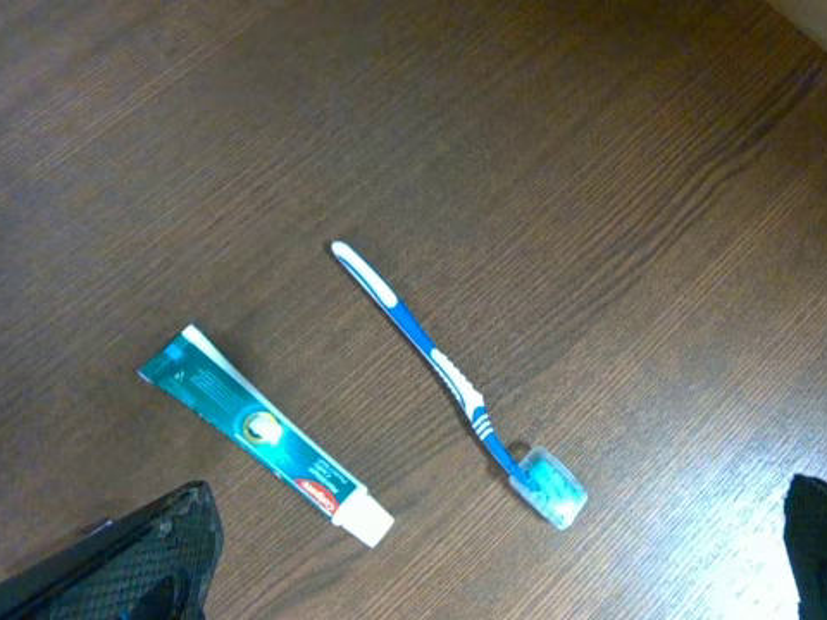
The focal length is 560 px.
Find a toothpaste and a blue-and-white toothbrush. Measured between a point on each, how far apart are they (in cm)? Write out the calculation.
Toothpaste: pixel (190, 369), depth ≈ 27.9 cm
Blue-and-white toothbrush: pixel (543, 481), depth ≈ 27.3 cm
Difference across the image ≈ 18.4 cm
Depth difference = 27.9 - 27.3 = 0.6 cm
Distance = √(difference across the image² + depth difference²) = √(18.4² + 0.6²) = 18.4 cm
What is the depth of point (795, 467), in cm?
29.4
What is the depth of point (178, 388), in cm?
27.5
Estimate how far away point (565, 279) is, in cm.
31.4
